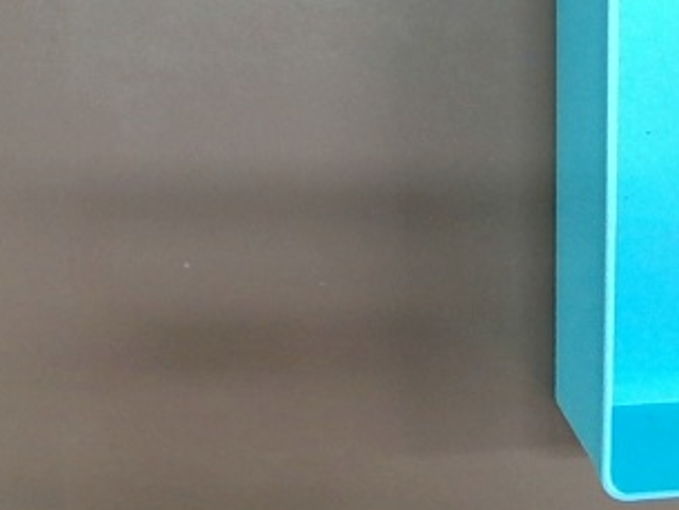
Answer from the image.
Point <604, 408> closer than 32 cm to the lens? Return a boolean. False
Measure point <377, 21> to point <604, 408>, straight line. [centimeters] 26 cm.
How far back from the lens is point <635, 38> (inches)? 21 in.
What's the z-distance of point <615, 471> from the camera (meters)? 0.52 m.
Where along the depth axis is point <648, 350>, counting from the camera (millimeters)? 587 mm.
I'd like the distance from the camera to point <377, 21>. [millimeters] 525 mm.
